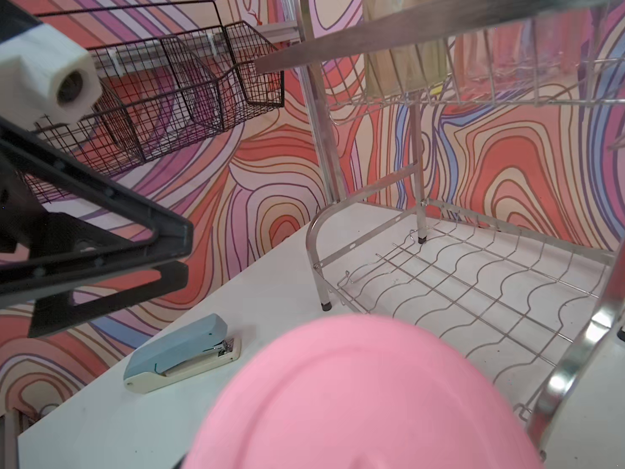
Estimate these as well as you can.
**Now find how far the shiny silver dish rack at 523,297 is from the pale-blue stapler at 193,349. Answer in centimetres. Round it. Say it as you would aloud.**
Forty-seven centimetres.

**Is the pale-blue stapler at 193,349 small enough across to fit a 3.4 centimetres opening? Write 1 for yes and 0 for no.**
0

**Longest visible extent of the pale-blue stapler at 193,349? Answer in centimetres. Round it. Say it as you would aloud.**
Fifteen centimetres.

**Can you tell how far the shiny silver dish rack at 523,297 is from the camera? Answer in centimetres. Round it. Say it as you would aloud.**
Forty-one centimetres.

